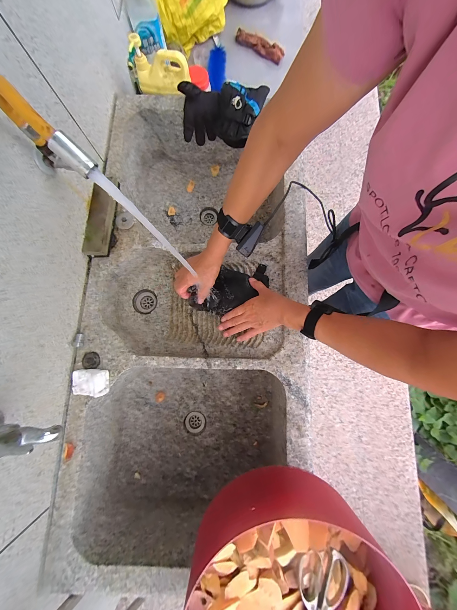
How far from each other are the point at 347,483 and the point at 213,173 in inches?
63.55

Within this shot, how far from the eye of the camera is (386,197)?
225mm

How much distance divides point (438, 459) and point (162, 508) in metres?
1.614

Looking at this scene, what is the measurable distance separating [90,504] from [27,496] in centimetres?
16.4

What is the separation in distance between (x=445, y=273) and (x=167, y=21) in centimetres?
116.8

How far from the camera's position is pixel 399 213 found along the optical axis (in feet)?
0.719

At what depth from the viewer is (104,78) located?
55.7 centimetres

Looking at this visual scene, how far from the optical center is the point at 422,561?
3.399 ft

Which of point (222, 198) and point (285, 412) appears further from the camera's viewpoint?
point (222, 198)

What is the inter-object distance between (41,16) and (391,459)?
1.936m

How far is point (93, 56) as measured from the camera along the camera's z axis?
1.654 ft

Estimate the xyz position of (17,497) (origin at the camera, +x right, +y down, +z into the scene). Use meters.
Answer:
(-0.367, 0.334, 0.366)

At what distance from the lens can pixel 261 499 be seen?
36.0 cm

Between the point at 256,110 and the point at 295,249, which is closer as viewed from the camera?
the point at 295,249

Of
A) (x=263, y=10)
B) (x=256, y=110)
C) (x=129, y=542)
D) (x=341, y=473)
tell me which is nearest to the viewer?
(x=129, y=542)

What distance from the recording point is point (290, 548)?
13.44 inches

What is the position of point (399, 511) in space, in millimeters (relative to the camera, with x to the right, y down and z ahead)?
(865, 1045, 1066)

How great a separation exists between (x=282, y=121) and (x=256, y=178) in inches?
3.14

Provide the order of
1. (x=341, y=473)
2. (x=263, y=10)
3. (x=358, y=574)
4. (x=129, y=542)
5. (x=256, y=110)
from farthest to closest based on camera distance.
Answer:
1. (x=341, y=473)
2. (x=263, y=10)
3. (x=256, y=110)
4. (x=129, y=542)
5. (x=358, y=574)

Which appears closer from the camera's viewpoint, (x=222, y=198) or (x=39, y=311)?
(x=39, y=311)

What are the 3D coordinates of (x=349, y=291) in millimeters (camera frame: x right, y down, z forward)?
(309, -34, 537)

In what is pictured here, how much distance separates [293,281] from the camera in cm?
51.3

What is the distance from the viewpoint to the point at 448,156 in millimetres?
156
